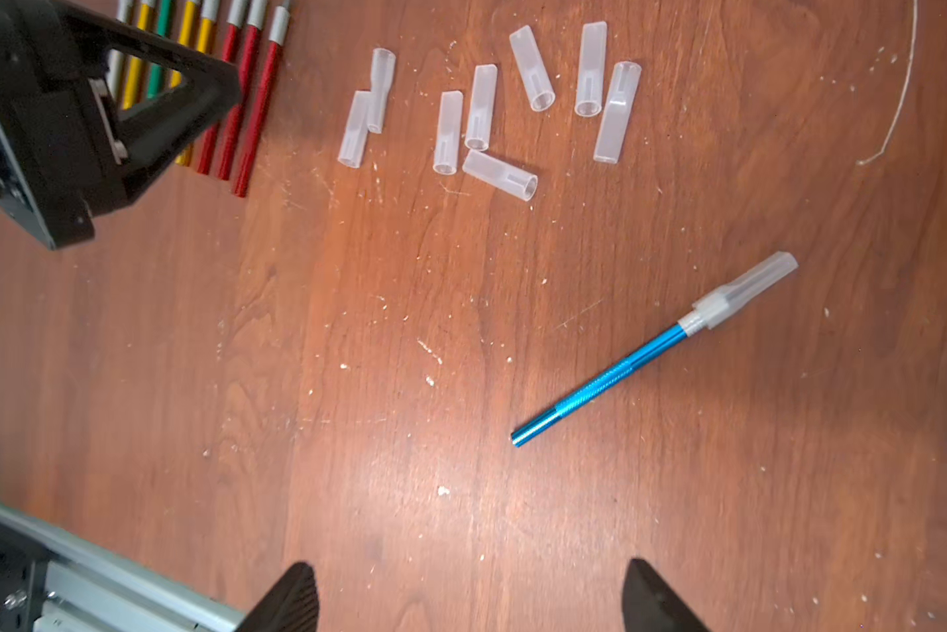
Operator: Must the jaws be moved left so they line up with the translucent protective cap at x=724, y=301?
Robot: No.
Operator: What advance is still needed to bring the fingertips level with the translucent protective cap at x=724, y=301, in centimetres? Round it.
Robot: Approx. 12 cm.
